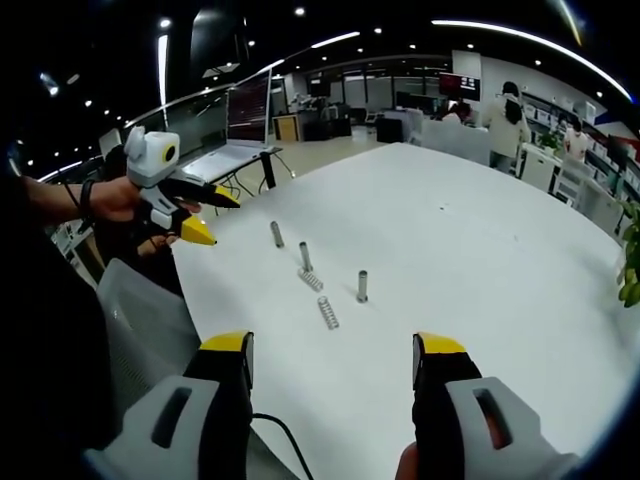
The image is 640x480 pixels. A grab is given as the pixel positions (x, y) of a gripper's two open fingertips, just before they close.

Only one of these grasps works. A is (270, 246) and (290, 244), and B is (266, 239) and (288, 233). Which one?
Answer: B

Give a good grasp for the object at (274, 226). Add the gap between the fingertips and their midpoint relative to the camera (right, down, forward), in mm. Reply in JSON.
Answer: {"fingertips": [[267, 237], [287, 233]], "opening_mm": 41, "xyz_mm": [-102, -17, 415]}

